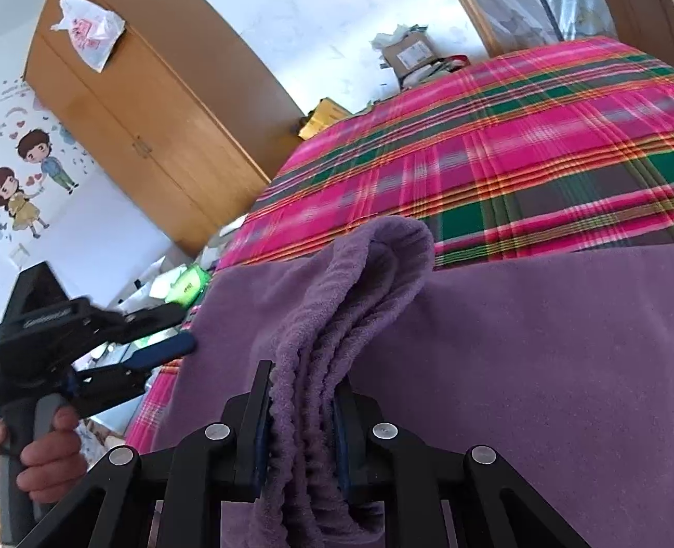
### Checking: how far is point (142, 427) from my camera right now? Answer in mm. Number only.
285

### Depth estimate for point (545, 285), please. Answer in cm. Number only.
14.1

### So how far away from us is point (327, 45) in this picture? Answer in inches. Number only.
46.1

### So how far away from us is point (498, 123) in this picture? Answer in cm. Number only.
29.8

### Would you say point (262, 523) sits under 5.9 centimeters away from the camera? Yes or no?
No.

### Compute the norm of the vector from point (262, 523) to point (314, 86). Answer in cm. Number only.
161.1

